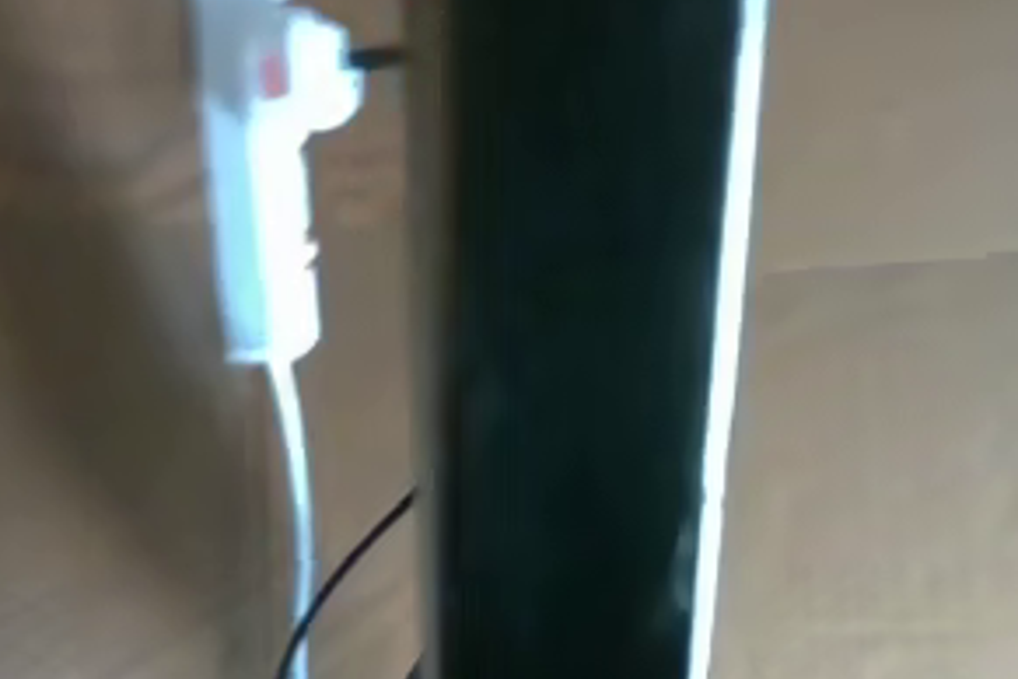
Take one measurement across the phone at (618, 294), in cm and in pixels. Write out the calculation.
True size ≈ 1.3 cm
Edge pixels: (435, 294), (736, 294)
Size in pixels = 736 - 435 = 301 px
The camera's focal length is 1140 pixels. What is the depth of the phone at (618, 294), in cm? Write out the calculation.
Depth = focal length · true size / size in pixels = 1140 · 1.3 / 301 = 4.9 cm
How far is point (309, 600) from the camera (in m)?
0.585
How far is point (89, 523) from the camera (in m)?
0.392
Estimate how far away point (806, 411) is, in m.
0.935
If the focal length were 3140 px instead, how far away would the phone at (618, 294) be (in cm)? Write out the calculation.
Depth = focal length · true size / size in pixels = 3140 · 1.3 / 301 = 13.6 cm
